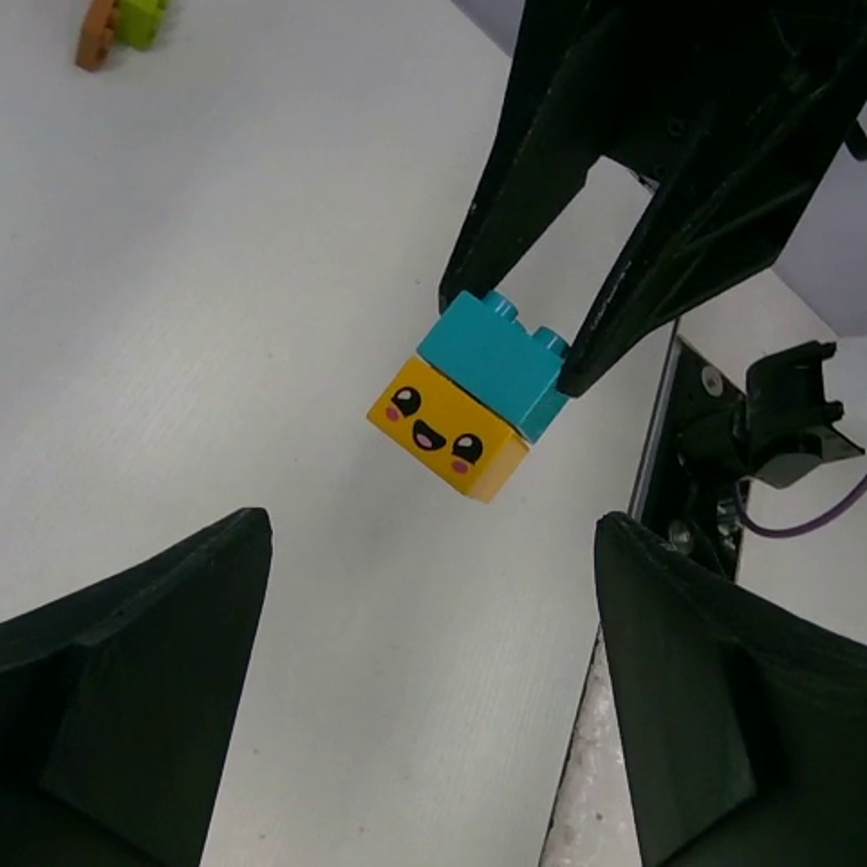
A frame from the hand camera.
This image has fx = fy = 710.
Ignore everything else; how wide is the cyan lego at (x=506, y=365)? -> 1.9 cm.
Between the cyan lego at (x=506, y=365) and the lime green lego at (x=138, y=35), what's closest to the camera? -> The cyan lego.
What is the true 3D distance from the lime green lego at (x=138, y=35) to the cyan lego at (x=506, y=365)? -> 38.9 cm.
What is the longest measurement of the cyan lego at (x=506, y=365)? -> 3.5 cm.
